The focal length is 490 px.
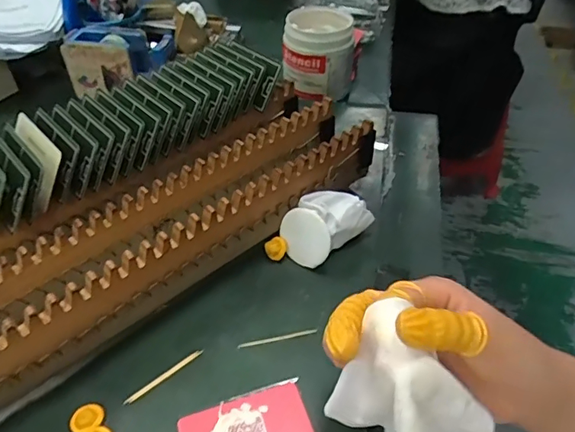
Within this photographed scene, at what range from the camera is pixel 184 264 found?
386 mm

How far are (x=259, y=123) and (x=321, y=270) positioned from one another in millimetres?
166

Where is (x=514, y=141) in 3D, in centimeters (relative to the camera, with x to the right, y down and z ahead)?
(84.3, -27.6, 183.9)

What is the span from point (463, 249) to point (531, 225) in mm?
275

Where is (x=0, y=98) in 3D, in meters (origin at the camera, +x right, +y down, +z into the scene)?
(-0.367, -0.150, 0.631)

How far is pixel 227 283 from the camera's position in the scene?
426mm

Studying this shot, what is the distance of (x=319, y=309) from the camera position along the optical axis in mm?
407

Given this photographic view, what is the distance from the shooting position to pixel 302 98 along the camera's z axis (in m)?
0.662

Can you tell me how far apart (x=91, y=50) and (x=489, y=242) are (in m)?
1.261

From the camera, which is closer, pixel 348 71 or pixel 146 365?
pixel 146 365

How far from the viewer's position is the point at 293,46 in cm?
63.0

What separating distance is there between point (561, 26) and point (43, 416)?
7.742 feet

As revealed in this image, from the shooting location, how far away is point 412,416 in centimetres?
23.0

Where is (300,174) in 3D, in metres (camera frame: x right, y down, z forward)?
(0.012, -0.036, 0.430)

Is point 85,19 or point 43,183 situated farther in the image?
point 85,19

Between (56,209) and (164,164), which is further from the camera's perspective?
(164,164)

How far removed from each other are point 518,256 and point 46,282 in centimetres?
138.1

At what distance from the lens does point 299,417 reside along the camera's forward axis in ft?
1.121

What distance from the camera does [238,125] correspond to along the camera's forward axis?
0.491m

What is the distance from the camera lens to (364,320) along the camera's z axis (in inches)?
10.26

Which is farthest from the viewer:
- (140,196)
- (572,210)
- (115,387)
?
(572,210)

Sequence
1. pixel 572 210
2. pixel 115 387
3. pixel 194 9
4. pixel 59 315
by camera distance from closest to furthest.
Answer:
pixel 59 315 → pixel 115 387 → pixel 194 9 → pixel 572 210

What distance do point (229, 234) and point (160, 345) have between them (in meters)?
0.101
